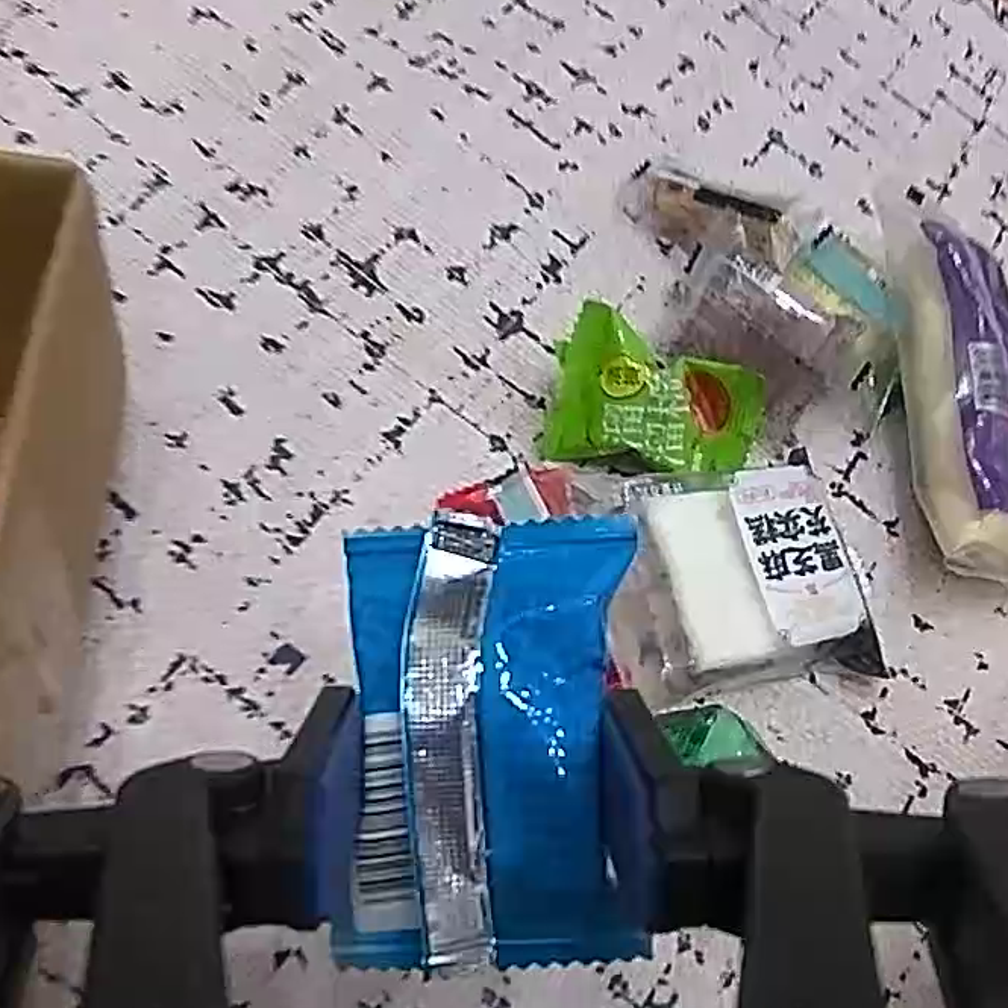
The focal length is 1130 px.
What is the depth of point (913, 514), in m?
0.336
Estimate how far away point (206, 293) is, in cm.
31.8
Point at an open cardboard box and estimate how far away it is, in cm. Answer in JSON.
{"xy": [43, 405], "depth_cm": 19.5}
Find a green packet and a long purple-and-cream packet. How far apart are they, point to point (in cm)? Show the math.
Green packet: pixel (641, 397), depth: about 30.4 cm
Long purple-and-cream packet: pixel (978, 388), depth: about 31.8 cm
Offset across the image: about 10.7 cm
Depth offset = 31.8 - 30.4 = 1.4 cm
Straight-line distance = sqrt(offset across the image^2 + depth offset^2) = sqrt(10.7^2 + 1.4^2) = 10.8 cm
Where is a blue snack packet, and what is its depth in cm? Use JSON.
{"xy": [499, 648], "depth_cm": 14.6}
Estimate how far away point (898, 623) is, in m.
0.313
